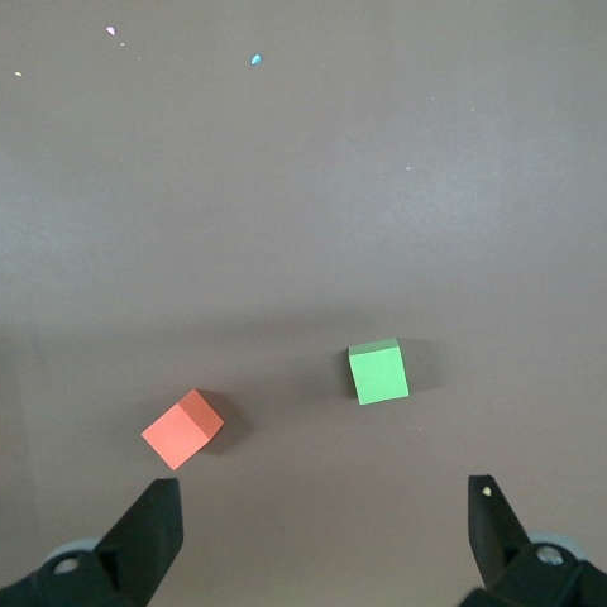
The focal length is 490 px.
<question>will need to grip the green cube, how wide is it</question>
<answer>About 0.058m, judging by the image.</answer>
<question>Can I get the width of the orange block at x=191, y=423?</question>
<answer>The orange block at x=191, y=423: about 0.057m.</answer>
